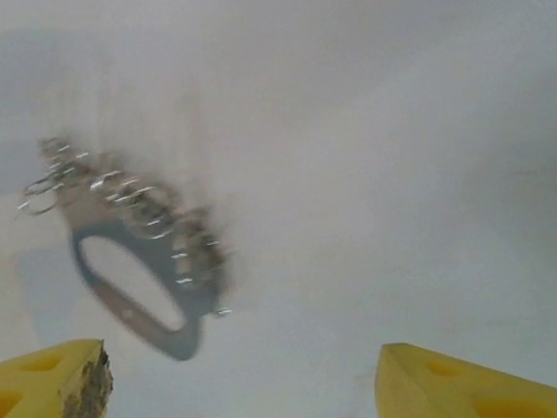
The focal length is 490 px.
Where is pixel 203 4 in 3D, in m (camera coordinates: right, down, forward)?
(-0.027, -0.074, 0.172)

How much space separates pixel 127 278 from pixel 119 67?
110 millimetres

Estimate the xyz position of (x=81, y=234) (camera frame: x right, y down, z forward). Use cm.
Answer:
(-11.9, 1.5, 28.5)

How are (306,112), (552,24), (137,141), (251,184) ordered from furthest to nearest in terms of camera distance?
(137,141) → (251,184) → (306,112) → (552,24)

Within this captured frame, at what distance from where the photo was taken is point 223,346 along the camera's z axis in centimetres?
21.2

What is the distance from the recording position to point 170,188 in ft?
0.694

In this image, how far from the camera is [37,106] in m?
0.288

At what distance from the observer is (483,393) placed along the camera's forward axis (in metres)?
0.074

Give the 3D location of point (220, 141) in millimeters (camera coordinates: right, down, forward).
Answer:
(-22, -26, 183)

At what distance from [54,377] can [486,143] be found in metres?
0.105

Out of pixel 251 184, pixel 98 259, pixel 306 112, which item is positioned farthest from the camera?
pixel 98 259

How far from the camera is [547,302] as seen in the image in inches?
4.71

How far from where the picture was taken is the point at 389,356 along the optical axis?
3.58 inches

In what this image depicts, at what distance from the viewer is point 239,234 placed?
18.8 cm

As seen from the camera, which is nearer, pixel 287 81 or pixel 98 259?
pixel 287 81

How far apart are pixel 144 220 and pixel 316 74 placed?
12.3cm

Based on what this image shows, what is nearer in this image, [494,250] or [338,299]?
[494,250]

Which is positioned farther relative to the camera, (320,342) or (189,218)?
(189,218)

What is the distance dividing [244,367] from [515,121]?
0.142m

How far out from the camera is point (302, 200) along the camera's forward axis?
6.40 inches

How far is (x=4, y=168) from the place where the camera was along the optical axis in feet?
1.168

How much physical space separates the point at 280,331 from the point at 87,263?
15.7 cm
